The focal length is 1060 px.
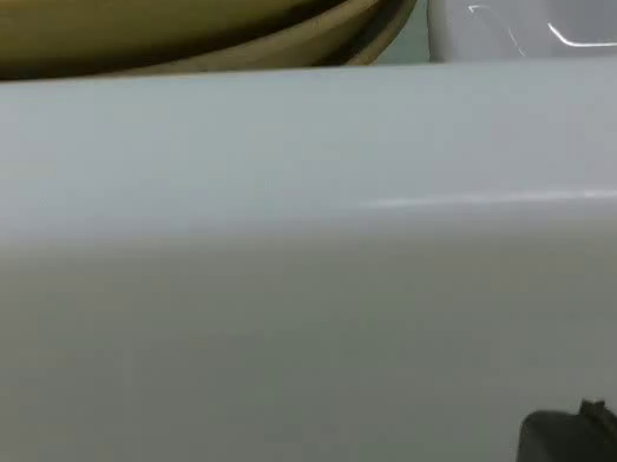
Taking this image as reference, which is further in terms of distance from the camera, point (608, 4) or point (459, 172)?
point (608, 4)

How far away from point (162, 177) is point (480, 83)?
0.040m

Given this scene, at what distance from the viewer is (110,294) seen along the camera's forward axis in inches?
4.44

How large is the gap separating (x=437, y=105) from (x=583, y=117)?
17 millimetres

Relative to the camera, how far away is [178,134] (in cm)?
11.7

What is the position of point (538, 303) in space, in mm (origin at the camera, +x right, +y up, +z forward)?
(26, -8, 126)

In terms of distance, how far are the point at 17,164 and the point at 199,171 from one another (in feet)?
0.064

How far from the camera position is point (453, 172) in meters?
0.117

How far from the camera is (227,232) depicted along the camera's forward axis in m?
0.110

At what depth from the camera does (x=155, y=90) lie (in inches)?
4.77

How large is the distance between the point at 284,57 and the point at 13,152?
105mm

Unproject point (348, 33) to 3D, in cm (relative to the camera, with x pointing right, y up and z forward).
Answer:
(0.8, 4.1, 22.2)

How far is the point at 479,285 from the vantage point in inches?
4.79

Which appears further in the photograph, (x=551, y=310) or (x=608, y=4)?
(x=608, y=4)

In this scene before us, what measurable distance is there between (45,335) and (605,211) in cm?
6.3

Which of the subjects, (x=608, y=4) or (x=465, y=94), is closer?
(x=465, y=94)

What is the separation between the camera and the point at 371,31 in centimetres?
22.7

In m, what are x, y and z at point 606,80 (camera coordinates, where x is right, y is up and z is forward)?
(0.035, 0.018, 0.129)

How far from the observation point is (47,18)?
18.3 cm

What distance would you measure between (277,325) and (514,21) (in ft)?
0.436

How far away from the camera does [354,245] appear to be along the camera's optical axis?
0.371 ft
